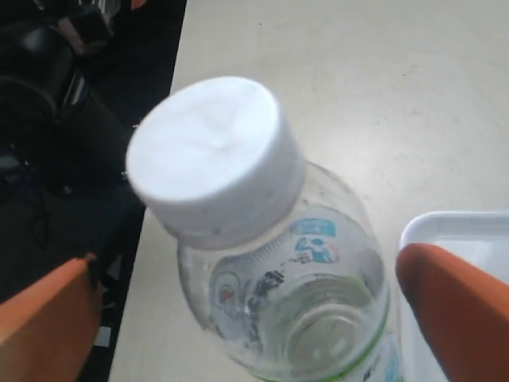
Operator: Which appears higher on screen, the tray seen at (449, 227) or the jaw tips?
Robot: The tray seen at (449, 227).
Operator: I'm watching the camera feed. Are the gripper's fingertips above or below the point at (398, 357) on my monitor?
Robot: Above.
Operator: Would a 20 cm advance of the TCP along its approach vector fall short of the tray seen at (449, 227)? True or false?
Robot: False.
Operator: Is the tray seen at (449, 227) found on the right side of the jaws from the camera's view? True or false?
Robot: True.
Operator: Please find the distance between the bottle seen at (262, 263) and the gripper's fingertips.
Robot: About 0.9 in.
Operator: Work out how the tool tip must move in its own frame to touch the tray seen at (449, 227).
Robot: Right 5.7 in, down 2.5 in, forward 6.2 in.
